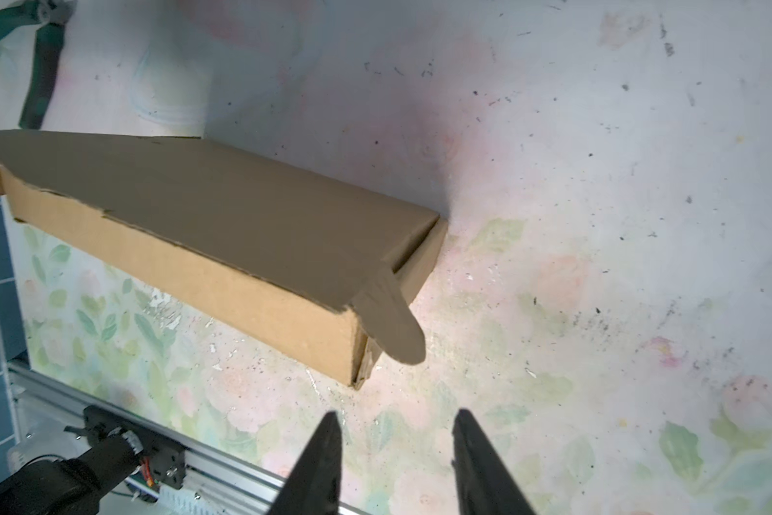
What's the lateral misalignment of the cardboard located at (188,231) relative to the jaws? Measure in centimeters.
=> Left 9.7 cm
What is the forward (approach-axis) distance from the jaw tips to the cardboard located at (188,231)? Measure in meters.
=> About 0.083 m
